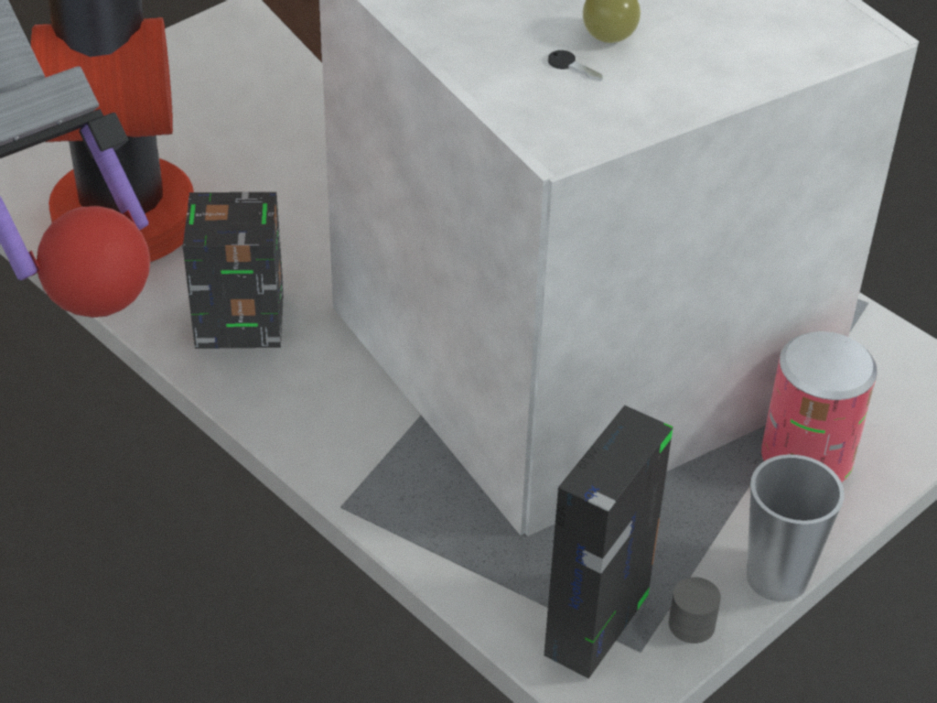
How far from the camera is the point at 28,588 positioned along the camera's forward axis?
7.856ft

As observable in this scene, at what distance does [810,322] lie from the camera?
1365 millimetres

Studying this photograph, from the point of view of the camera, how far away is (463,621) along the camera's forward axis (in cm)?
127.4

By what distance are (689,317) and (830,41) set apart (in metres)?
0.220

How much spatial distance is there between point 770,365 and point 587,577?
0.296 metres

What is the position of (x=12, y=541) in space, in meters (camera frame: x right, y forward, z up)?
(-0.645, 2.454, -0.269)

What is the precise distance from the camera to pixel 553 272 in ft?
3.780

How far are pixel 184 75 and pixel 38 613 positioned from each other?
0.921 metres

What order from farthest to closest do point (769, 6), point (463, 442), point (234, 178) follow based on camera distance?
1. point (234, 178)
2. point (463, 442)
3. point (769, 6)

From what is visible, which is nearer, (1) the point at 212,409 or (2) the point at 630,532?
(2) the point at 630,532

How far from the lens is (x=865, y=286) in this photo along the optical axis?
2.890m

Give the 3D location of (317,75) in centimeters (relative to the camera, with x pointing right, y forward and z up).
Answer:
(-15.4, 177.4, 28.2)

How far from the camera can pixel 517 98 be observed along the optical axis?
1.161m

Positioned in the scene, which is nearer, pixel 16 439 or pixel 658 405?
pixel 658 405

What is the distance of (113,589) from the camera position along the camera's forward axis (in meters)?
2.395

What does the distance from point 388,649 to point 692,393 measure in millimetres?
1100

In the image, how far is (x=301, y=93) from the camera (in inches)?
68.92
